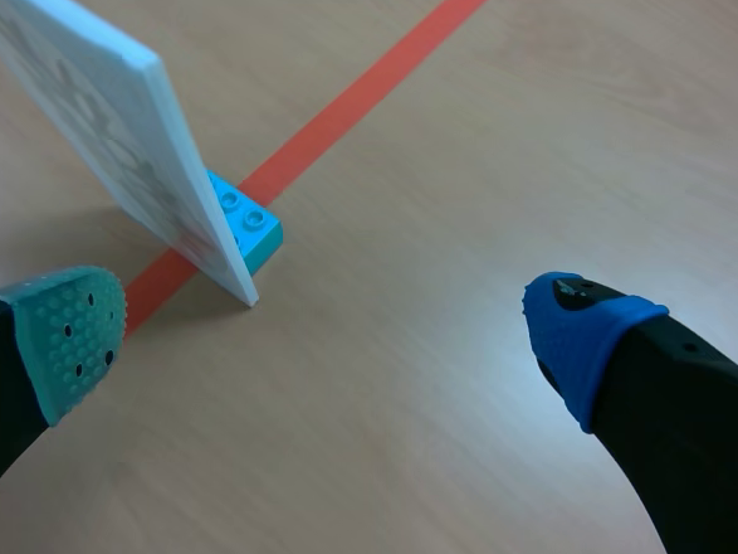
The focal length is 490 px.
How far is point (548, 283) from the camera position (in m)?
0.103

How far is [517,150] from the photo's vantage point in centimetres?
27.1

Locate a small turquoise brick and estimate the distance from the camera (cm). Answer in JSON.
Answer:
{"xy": [247, 219], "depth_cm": 22.9}

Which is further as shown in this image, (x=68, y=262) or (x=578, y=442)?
(x=68, y=262)

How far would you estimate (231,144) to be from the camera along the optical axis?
274mm

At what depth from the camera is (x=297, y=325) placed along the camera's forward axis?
237 mm

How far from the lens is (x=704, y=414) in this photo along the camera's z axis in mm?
66

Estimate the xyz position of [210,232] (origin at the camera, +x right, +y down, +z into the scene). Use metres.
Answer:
(-0.053, -0.015, 0.165)

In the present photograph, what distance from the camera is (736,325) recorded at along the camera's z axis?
237 millimetres

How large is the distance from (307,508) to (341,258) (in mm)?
116

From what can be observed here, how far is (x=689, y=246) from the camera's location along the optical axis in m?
0.251

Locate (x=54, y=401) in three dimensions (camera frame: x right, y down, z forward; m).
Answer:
(-0.062, 0.024, 0.096)

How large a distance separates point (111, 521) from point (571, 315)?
8.28 inches

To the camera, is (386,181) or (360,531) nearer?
(360,531)

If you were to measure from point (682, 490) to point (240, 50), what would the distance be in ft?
1.014

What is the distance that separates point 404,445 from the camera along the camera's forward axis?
0.715ft

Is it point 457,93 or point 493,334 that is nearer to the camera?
point 493,334

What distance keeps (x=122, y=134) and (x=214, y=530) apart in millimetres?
162
